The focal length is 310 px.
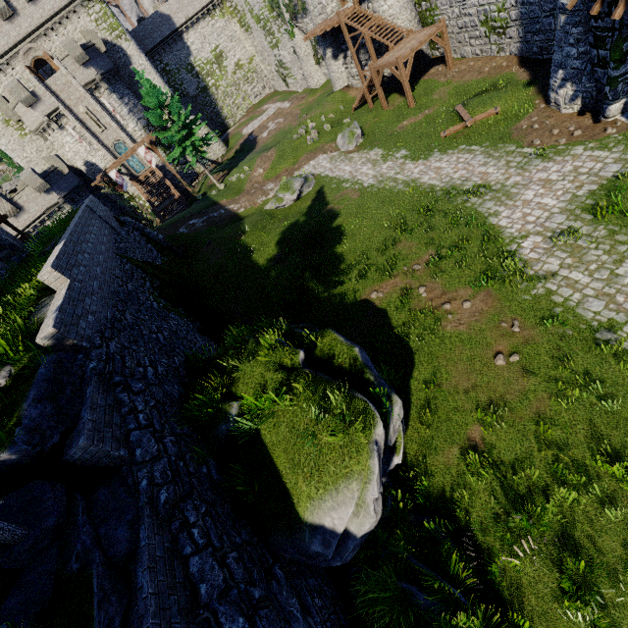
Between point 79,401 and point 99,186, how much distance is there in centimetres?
4473

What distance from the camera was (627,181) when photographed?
10.5 m

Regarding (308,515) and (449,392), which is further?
(449,392)

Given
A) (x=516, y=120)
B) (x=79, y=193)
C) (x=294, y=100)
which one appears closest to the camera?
(x=516, y=120)

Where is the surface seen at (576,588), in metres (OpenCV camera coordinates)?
(4.89, 5.11, 5.85)

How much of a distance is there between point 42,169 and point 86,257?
128ft

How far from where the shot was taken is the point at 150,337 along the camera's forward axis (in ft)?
35.4

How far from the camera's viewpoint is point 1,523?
468 centimetres

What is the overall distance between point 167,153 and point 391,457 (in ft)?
151

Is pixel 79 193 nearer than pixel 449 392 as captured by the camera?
No

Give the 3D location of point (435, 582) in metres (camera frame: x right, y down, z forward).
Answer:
(2.42, 5.36, 6.27)

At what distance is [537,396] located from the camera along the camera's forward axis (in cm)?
803

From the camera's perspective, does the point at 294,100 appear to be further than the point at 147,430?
Yes

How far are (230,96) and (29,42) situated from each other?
24.4 meters

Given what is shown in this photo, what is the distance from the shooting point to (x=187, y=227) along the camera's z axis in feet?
88.4

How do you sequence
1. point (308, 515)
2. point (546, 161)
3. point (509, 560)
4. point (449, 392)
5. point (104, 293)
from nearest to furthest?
point (308, 515) < point (509, 560) < point (449, 392) < point (104, 293) < point (546, 161)

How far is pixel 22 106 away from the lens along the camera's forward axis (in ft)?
109

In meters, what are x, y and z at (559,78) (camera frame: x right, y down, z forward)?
(10.90, -10.42, 13.92)

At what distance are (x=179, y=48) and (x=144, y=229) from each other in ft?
133

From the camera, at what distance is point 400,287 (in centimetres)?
1270

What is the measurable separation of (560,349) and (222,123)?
5713 centimetres

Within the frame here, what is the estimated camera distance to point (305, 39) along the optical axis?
1148 inches

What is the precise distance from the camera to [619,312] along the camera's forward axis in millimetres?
8266
